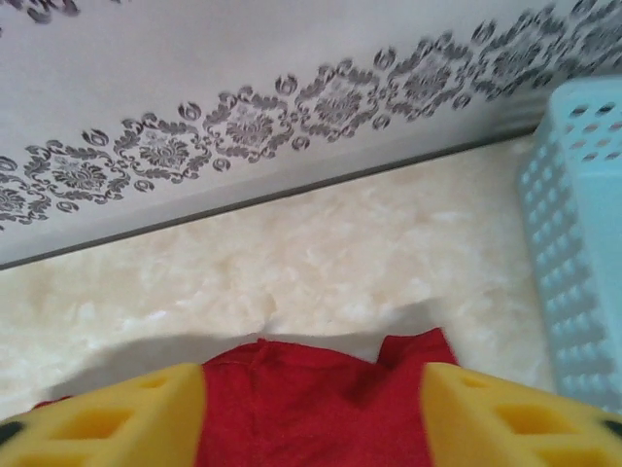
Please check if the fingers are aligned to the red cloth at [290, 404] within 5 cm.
no
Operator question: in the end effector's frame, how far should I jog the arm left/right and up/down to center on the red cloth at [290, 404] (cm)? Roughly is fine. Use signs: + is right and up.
[-1, -13]
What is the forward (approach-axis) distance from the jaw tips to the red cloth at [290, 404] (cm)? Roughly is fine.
10
